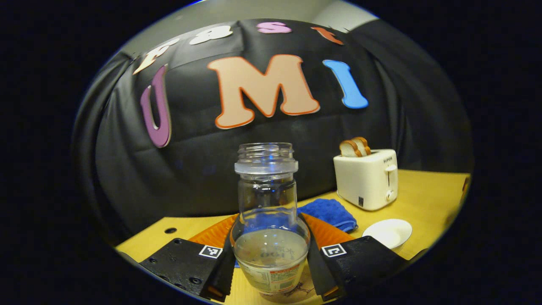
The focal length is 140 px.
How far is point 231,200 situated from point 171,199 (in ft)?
0.864

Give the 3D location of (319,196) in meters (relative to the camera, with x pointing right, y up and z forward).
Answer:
(0.170, -0.162, 0.430)

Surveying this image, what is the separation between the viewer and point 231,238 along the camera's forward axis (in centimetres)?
8.0

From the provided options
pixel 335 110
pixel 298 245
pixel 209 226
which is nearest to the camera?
pixel 298 245

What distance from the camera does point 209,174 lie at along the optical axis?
42.3 cm

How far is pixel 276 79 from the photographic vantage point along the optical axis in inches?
15.71

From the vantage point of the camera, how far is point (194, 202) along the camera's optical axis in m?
0.428

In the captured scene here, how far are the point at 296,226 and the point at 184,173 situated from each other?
1.518 feet

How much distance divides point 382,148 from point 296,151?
376 millimetres

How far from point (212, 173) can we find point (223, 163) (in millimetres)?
58

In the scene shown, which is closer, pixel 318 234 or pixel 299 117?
pixel 318 234

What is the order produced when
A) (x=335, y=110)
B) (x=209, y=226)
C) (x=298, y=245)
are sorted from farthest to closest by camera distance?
(x=335, y=110)
(x=209, y=226)
(x=298, y=245)

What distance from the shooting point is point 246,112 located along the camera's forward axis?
0.398 meters

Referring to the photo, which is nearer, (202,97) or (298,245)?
(298,245)

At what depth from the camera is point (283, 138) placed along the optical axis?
16.77 inches

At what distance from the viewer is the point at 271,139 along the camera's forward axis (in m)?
0.422

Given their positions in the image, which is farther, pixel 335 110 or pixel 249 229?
pixel 335 110

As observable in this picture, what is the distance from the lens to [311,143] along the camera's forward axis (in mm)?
439

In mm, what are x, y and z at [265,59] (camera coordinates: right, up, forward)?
(-21, 412, 392)

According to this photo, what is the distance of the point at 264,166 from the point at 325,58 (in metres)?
0.647

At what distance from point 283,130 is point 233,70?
0.995ft

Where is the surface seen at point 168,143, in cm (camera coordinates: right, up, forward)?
(-37.2, 4.7, 38.8)

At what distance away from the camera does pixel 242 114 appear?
0.397 metres
